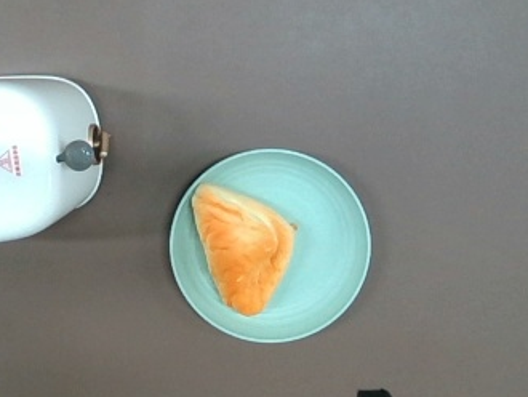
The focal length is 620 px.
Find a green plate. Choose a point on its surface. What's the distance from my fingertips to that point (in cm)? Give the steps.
Where the fingertips would meet: at (180, 386), depth ~ 15.5 cm
Green plate: at (333, 253), depth ~ 63.2 cm
Forward = object depth - fingertip depth = 63.2 - 15.5 = 47.7 cm
Right of the fingertips ~ 12.6 cm
Down from the fingertips ~ 2.8 cm
Distance = sqrt(forward**2 + right**2 + down**2) = sqrt(47.7**2 + 12.6**2 + 2.8**2) = 49.4 cm
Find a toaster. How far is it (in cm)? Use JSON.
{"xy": [29, 208], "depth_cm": 48.1}
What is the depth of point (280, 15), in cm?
60.4
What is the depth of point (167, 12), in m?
0.609
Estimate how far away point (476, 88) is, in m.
0.606
